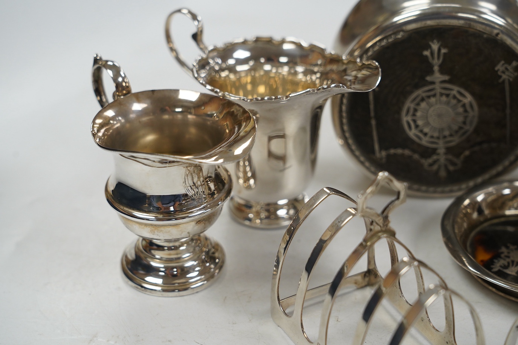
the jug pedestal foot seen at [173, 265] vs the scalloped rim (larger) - The scalloped rim.
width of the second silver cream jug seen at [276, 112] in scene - 10.0 centimetres.
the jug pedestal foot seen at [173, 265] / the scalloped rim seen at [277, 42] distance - 14.6 centimetres.
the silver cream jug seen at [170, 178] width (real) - 9.8 centimetres.
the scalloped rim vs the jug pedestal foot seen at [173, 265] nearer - The jug pedestal foot.
